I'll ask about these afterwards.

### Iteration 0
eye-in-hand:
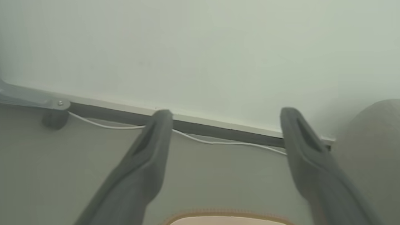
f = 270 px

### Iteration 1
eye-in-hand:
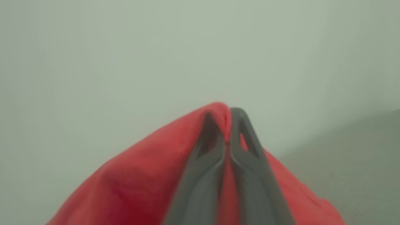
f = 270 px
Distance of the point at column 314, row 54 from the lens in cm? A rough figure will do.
~84 cm.
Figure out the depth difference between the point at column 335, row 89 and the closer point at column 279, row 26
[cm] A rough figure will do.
~18 cm.
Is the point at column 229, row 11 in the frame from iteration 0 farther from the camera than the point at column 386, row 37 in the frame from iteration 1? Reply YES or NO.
NO.
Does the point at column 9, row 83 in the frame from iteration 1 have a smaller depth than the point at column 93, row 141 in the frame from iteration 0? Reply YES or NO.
YES.
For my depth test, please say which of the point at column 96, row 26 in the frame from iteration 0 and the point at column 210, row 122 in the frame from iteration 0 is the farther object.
The point at column 210, row 122 in the frame from iteration 0.
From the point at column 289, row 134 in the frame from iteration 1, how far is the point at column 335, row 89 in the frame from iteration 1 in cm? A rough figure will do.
~25 cm.
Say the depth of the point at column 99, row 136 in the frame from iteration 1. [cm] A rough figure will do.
~60 cm.
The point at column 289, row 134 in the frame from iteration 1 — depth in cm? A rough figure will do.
~90 cm.
